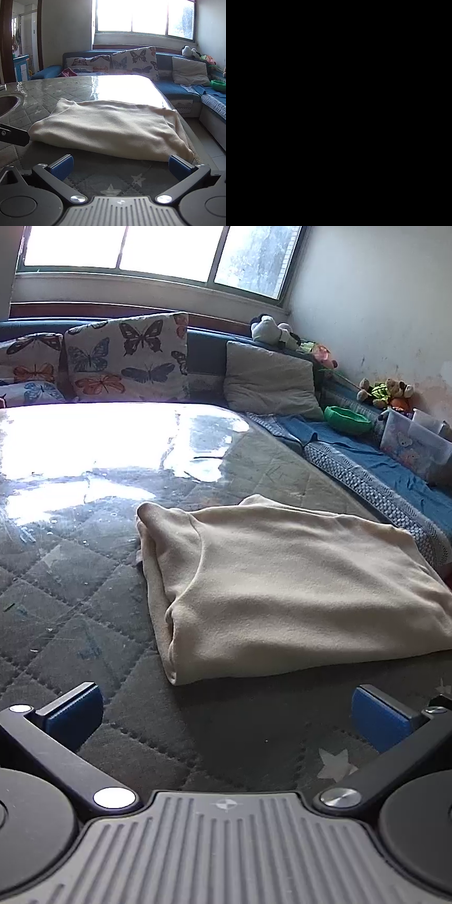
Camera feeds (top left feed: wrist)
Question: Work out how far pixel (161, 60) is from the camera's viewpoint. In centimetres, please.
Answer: Maybe 196.1 centimetres.

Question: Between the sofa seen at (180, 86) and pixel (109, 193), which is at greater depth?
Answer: Looks like the sofa seen at (180, 86).

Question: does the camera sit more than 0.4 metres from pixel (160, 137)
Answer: no

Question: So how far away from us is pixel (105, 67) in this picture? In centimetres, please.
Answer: It's roughly 189.4 centimetres from the lens.

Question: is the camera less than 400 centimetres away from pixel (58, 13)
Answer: yes

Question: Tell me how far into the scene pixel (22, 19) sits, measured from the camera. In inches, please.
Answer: I'd say 118.3 inches.

